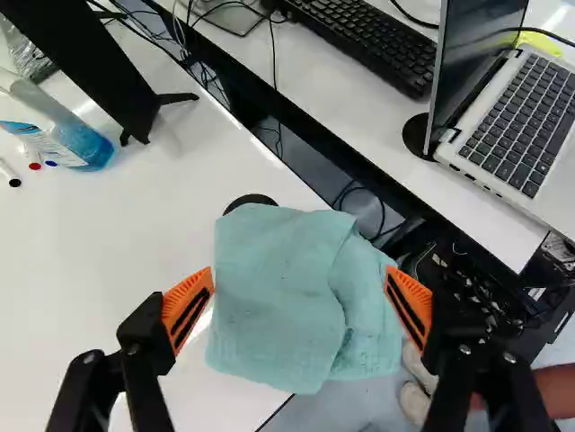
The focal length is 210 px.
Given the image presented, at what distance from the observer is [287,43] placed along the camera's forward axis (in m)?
0.410

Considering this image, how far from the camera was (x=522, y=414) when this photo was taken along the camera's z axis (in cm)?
7.6

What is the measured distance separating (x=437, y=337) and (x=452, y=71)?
0.905 feet

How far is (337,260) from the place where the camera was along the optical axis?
0.780ft

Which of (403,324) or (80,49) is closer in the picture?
(403,324)

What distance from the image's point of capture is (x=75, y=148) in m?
0.306

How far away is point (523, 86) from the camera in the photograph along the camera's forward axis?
31.3 centimetres

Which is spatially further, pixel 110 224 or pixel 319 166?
pixel 319 166

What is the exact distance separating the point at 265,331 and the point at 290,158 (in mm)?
1085

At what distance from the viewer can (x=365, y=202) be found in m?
1.044

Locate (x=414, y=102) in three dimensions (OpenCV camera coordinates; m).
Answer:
(0.190, -0.197, 0.341)

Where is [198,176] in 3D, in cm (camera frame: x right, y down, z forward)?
(-15.3, -7.5, 33.5)

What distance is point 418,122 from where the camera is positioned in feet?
1.070

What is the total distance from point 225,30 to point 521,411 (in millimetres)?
641

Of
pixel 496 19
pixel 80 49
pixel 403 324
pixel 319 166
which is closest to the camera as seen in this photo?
pixel 403 324

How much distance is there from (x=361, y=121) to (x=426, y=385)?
99.3cm

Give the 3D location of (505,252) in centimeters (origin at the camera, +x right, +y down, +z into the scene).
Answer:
(25.4, 3.3, 25.7)

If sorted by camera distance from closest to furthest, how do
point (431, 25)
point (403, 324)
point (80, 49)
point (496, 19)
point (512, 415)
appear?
point (512, 415) < point (403, 324) < point (80, 49) < point (496, 19) < point (431, 25)

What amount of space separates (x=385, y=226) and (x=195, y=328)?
91.9 centimetres

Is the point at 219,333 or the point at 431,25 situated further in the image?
the point at 431,25

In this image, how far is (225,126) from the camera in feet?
1.193

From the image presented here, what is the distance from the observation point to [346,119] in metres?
0.340

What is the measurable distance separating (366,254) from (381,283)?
0.034 m
